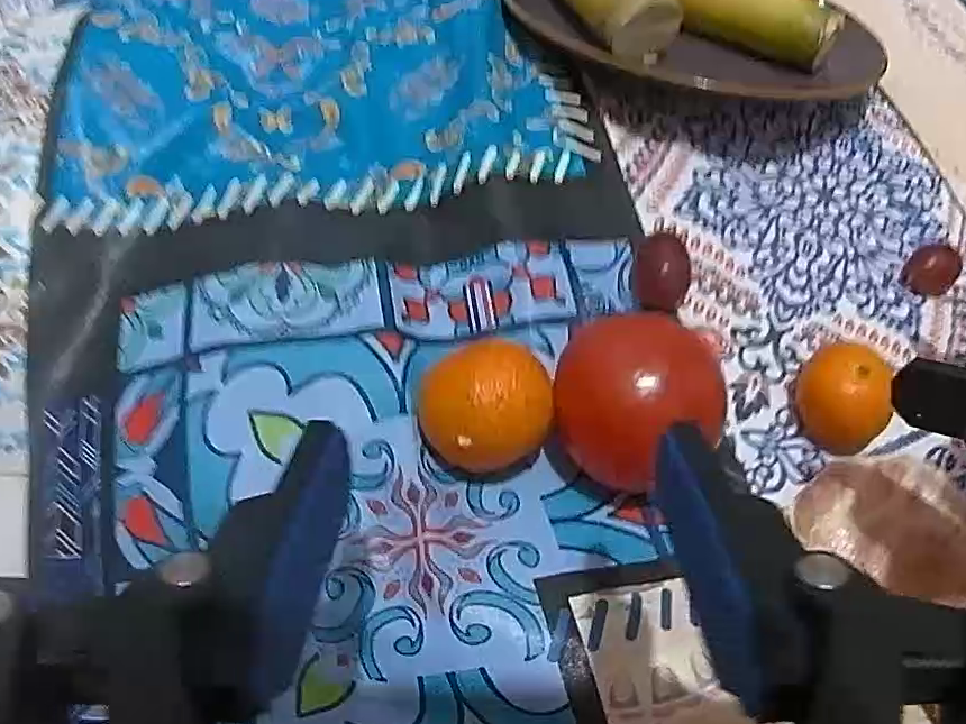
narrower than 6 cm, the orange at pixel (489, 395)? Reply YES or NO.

YES

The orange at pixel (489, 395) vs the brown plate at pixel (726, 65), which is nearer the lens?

The orange

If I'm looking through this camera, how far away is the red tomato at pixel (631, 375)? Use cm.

17.1 cm

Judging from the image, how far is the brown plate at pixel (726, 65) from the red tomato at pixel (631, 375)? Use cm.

19.2 cm

